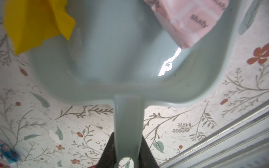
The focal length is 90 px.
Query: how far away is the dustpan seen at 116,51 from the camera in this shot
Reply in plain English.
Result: About 7.8 centimeters.
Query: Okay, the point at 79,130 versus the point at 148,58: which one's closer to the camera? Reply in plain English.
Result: Closer: the point at 148,58
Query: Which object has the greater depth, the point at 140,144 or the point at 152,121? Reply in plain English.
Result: The point at 152,121 is the farther one.
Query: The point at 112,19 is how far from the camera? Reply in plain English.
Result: Close to 7.0 centimeters.
